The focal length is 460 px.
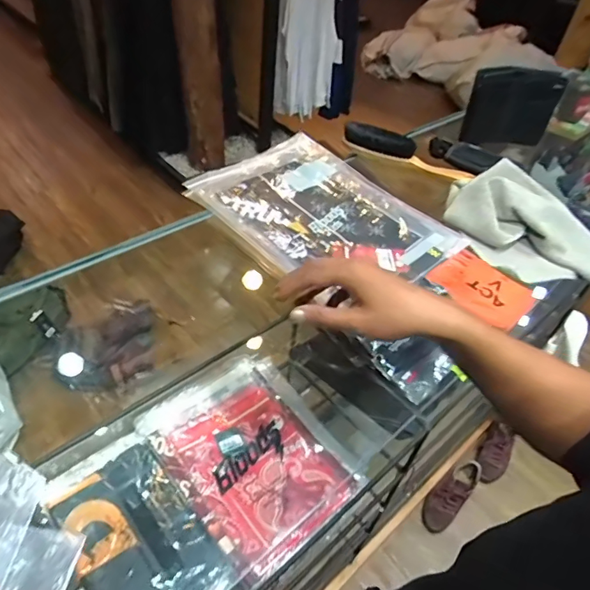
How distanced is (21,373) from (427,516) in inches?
58.03

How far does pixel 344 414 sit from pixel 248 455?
1.076 ft

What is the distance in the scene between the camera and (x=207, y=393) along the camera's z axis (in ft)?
2.816

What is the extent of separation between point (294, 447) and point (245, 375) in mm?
172

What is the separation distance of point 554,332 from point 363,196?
3.290 ft

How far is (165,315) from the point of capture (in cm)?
191.1

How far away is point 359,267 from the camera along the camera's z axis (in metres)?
0.430

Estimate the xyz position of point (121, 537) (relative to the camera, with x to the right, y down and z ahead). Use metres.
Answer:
(-0.266, 0.373, 0.698)

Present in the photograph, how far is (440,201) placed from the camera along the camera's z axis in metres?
0.770

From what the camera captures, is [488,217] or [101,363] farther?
[101,363]

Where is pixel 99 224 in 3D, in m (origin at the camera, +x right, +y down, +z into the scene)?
(-1.001, -0.361, 2.328)

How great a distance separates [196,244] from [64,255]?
0.609 m

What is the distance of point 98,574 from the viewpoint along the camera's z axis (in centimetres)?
67.2

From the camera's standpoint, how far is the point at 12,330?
163.3 cm

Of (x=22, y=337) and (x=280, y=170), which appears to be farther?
(x=22, y=337)

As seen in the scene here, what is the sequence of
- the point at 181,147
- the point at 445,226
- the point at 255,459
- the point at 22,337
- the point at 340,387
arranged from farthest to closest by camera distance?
1. the point at 181,147
2. the point at 22,337
3. the point at 340,387
4. the point at 255,459
5. the point at 445,226

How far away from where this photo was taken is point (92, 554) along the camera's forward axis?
672 millimetres

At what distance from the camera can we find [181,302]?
202.3cm

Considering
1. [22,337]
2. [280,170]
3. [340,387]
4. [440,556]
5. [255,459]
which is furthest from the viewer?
[22,337]

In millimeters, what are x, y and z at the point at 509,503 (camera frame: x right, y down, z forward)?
(730, 709, 1547)

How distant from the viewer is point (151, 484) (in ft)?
2.470

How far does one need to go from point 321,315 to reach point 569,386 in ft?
0.813

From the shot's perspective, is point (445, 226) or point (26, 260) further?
point (26, 260)
